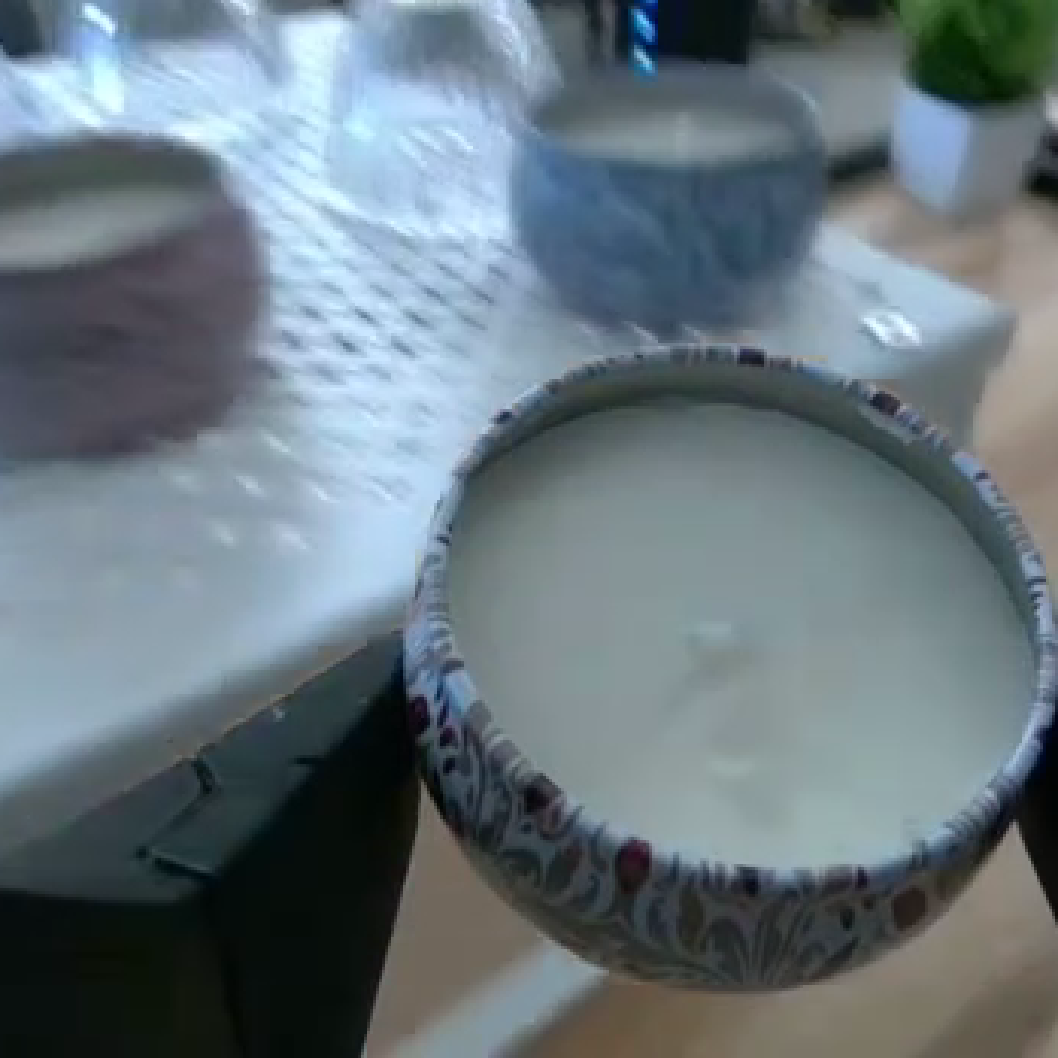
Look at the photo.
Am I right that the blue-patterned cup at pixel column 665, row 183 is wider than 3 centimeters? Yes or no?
Yes
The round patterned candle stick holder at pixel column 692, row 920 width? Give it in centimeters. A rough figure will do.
5 centimeters
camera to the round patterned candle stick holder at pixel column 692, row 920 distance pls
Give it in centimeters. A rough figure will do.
7 centimeters
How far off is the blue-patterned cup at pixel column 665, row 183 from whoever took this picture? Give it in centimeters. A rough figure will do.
17 centimeters
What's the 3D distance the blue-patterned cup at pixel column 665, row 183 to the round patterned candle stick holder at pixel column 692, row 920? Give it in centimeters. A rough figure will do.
13 centimeters
